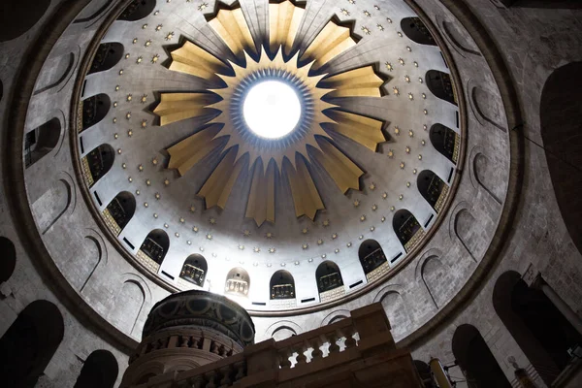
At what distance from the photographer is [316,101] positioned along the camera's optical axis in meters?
22.9

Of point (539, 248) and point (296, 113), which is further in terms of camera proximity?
point (296, 113)

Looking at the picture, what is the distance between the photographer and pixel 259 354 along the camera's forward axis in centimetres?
719

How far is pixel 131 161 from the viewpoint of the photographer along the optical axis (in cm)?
1997

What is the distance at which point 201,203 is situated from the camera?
74.3 feet

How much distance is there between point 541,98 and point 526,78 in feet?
2.38

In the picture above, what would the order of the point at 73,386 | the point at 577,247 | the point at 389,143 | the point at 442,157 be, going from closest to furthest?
the point at 577,247
the point at 73,386
the point at 442,157
the point at 389,143

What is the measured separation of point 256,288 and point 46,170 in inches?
414

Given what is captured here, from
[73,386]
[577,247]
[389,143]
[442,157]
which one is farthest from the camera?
[389,143]

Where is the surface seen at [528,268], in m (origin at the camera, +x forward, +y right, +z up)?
(12.42, 6.67, -2.09)

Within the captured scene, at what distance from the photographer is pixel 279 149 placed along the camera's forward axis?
24.3 metres

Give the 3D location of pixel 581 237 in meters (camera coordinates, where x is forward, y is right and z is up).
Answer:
(10.62, 6.99, -1.04)

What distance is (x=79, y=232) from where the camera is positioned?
16.2m

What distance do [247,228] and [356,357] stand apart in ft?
56.5

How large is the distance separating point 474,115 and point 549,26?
18.6 ft

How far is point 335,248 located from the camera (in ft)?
72.3

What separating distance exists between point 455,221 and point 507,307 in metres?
4.02

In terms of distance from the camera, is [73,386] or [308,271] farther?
[308,271]

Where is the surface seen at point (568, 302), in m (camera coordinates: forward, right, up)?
(10.76, 6.77, -2.64)

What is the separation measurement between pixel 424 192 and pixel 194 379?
14.5m

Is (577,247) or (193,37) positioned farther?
(193,37)

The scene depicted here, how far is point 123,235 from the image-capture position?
730 inches

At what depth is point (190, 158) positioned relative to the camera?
22484 millimetres
